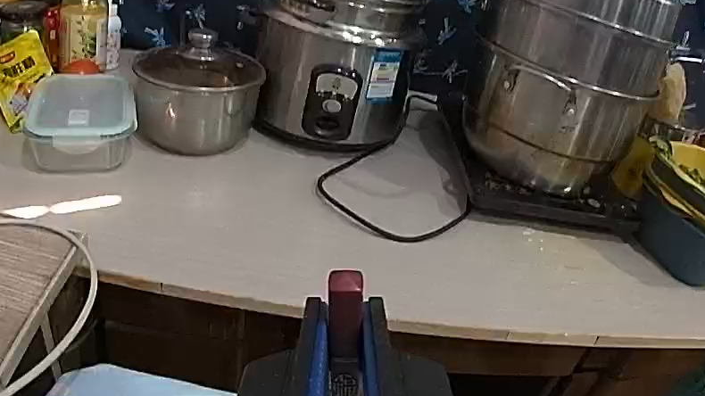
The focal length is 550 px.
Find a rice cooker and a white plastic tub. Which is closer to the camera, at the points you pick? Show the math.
Rice cooker: at (340, 39), depth: about 71.4 cm
White plastic tub: at (77, 127), depth: about 60.4 cm
Depths: 60.4 < 71.4
Closer to the camera: white plastic tub
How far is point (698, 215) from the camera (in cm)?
62.6
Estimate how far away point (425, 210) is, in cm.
72.1
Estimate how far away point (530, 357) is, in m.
0.720
